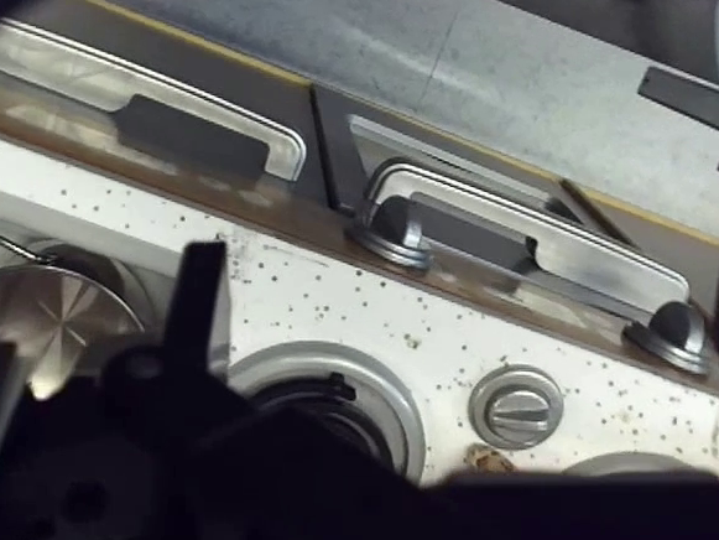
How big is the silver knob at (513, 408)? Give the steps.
Actual size: about 5.4 cm
Edge pixels: (469, 408), (563, 408)
Size in the image = 563 - 469 = 94 px
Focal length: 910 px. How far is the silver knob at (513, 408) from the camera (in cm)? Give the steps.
Distance = focal length * actual size / size in the image = 910 * 5.4 / 94 = 52.3 cm
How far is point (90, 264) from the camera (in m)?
0.519
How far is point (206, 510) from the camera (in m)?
0.094
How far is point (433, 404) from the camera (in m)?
0.534
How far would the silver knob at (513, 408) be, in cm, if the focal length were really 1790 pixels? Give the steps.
Distance = focal length * actual size / size in the image = 1790 * 5.4 / 94 = 102.8 cm
